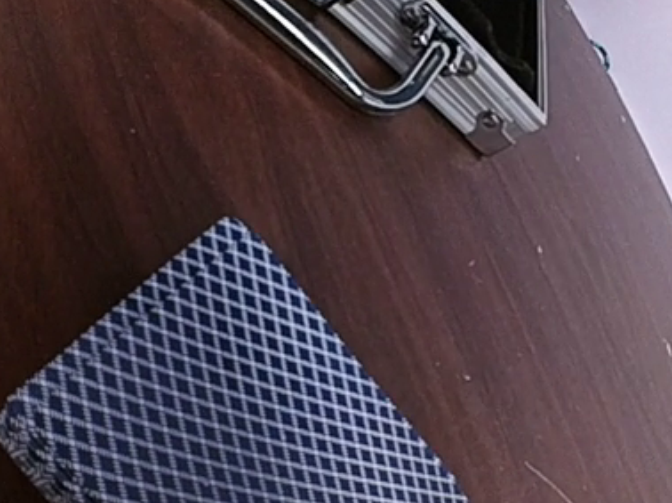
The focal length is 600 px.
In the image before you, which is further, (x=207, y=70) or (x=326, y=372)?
(x=207, y=70)

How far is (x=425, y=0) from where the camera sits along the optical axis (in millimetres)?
198

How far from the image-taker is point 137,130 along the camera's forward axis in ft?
0.459

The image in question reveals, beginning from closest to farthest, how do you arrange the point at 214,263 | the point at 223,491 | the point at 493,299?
the point at 223,491
the point at 214,263
the point at 493,299

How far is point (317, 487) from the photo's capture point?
4.37 inches

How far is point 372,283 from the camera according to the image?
0.565ft

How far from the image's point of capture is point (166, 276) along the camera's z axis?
11.0cm

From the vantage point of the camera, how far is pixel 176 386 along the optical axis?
0.330 ft

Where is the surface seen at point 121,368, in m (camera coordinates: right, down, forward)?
(-0.036, 0.019, 0.095)

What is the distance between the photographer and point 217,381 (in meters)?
0.107

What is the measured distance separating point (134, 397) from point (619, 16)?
1.814 ft

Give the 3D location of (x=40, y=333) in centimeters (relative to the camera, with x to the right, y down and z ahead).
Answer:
(-5.7, 1.5, 10.6)

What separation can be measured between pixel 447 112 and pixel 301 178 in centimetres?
9.0

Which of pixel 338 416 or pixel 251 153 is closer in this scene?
pixel 338 416

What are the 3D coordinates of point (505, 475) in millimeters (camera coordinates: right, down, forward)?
(53, 71, 176)

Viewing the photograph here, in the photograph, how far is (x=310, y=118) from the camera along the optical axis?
7.25 inches

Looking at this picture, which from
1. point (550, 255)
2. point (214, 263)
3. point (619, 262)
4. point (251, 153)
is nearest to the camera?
point (214, 263)

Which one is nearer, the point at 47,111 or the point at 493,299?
the point at 47,111

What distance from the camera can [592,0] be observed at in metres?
0.507

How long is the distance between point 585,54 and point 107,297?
1.472 feet

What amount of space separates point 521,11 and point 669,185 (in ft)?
0.942

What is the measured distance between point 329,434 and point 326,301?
46mm

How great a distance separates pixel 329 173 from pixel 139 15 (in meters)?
0.073
